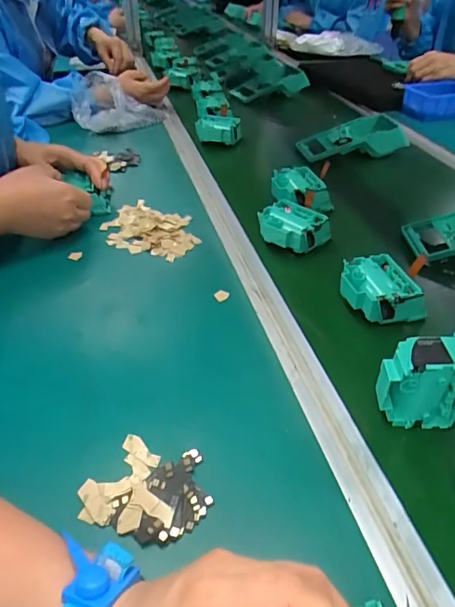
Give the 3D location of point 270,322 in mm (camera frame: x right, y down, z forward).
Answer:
(45, 20, 498)

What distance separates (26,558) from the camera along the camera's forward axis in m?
0.260

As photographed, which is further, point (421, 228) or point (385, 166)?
point (385, 166)

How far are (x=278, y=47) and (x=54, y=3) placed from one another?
2.188 feet

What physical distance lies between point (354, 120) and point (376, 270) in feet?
1.475

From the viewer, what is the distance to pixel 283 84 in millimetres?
1124

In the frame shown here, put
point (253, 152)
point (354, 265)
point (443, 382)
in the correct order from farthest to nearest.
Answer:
1. point (253, 152)
2. point (354, 265)
3. point (443, 382)

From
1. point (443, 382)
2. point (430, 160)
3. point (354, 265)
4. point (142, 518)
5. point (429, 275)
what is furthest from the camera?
point (430, 160)

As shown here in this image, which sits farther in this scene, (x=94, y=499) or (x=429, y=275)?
(x=429, y=275)

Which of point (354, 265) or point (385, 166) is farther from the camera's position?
point (385, 166)

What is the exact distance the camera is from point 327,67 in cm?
143.2

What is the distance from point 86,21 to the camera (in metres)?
1.317

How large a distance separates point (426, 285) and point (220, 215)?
0.310m

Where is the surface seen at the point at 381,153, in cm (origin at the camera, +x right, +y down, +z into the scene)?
(26.8, -26.2, 82.6)

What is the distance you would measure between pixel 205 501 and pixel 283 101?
3.473ft

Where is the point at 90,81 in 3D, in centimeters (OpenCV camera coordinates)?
(-28.1, -45.3, 96.9)

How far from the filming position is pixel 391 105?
104.2cm

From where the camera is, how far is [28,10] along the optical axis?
1134 mm

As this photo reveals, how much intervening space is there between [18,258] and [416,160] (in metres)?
0.664

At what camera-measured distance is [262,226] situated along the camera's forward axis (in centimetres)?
61.1

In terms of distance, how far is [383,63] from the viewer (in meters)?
1.222

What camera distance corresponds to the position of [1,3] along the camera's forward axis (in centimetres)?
99.9

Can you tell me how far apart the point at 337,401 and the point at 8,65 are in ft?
3.210
